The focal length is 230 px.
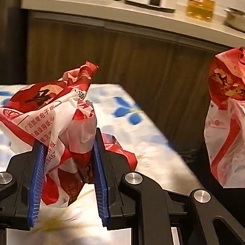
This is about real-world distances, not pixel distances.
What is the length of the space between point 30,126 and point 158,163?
29.2 centimetres

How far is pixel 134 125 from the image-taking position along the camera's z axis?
447 millimetres

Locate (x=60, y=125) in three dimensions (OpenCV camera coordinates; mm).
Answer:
(-27, 2, 96)

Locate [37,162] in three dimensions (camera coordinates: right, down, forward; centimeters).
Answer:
(-3.4, 1.7, 8.8)

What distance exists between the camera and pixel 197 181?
35.2 centimetres

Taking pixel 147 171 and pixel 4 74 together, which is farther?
pixel 4 74

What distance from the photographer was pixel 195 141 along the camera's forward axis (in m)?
1.087

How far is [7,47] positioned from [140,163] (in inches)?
27.32

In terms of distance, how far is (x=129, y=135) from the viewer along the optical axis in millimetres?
415

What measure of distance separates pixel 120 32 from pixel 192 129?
21.76 inches

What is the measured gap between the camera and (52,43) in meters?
0.853

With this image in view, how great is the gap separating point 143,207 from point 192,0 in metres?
1.214

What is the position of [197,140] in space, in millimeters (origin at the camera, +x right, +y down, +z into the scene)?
(369, 98, 1083)

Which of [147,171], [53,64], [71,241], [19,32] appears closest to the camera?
[71,241]

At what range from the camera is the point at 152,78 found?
0.915 m

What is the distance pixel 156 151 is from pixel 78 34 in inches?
24.80

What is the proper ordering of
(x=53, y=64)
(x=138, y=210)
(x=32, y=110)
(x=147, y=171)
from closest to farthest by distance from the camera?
(x=138, y=210)
(x=32, y=110)
(x=147, y=171)
(x=53, y=64)

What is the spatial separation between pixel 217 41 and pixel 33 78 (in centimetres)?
80.2

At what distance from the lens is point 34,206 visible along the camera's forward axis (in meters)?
0.072

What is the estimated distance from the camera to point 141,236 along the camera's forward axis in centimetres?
6.1

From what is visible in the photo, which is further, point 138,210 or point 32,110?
point 32,110

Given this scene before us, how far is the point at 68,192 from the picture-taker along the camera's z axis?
120 mm
